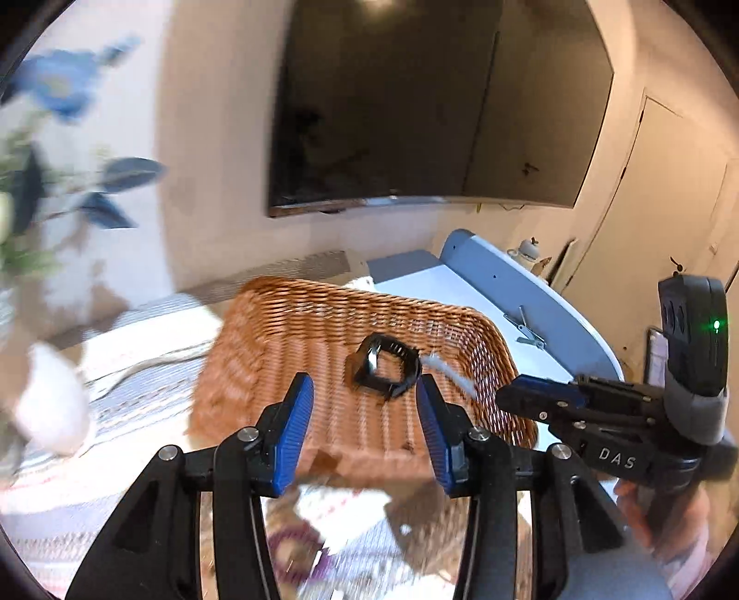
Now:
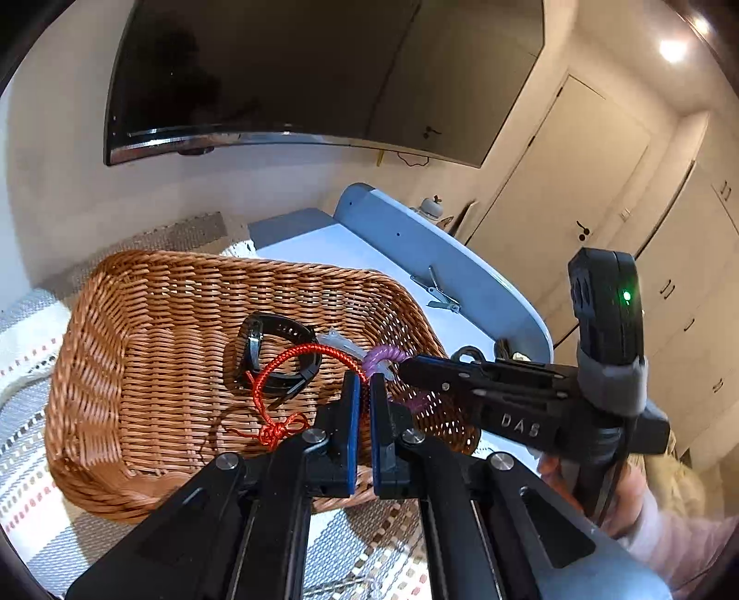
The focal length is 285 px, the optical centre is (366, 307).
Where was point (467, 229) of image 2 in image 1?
[567, 268]
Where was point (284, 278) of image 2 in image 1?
[398, 309]
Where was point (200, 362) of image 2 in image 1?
[324, 367]
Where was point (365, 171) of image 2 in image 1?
[467, 216]
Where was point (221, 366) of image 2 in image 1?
[341, 372]
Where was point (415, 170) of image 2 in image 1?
[513, 213]
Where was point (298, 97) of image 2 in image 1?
[407, 168]
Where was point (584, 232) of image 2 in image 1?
[678, 269]
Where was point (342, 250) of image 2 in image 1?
[446, 288]
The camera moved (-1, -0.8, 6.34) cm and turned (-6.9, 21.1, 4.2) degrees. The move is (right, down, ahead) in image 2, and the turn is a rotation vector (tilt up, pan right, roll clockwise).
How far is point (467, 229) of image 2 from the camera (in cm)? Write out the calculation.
In image 1: (567, 268)
Lens distortion: too large to triangulate
Estimated depth ≈ 214.2 cm
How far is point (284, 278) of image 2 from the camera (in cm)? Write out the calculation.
In image 1: (398, 309)
Lens distortion: small
With the camera's turn undone = (398, 309) rotated by (6.9, -21.1, -4.2) degrees = (290, 275)
Disparity in x = 290 - 284 = 6 px, too small to triangulate
Estimated depth ≈ 23.7 cm
